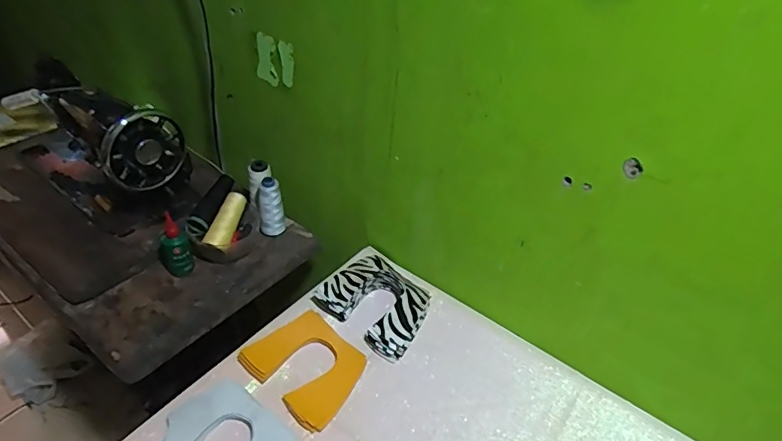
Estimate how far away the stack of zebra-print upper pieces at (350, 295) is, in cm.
77.1
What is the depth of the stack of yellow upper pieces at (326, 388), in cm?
69.1
